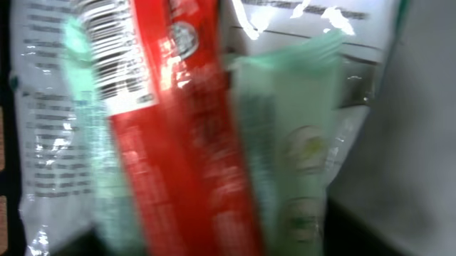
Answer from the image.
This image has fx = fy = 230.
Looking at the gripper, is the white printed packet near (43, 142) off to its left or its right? Left.
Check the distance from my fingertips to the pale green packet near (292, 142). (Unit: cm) About 4.5 cm.
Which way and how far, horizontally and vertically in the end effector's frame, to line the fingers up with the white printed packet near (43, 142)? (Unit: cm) Left 7.0 cm, up 2.9 cm.
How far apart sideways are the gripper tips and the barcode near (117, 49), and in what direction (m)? Left 0.028 m.
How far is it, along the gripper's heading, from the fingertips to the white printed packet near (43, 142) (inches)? About 0.2 in.
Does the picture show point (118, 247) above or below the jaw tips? Below.
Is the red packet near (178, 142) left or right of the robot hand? Left.
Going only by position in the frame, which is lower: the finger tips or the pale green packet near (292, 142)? The finger tips.
